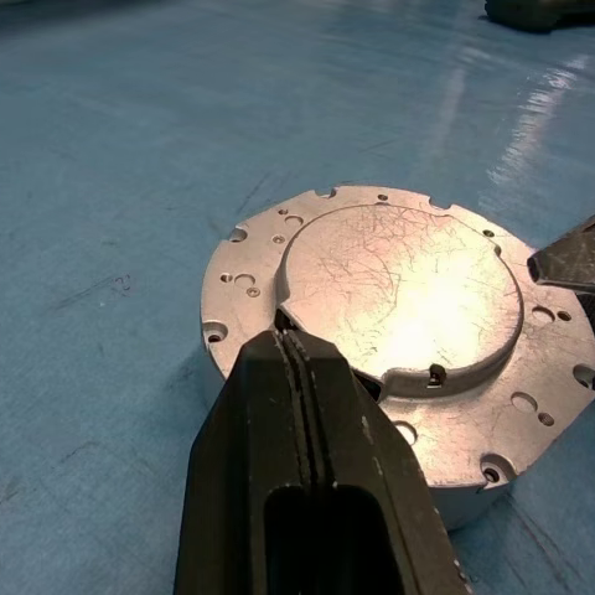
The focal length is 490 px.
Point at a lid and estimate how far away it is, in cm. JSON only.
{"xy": [401, 290], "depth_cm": 11.4}
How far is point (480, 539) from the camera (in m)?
0.114
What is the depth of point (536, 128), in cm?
31.9
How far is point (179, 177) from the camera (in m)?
0.238
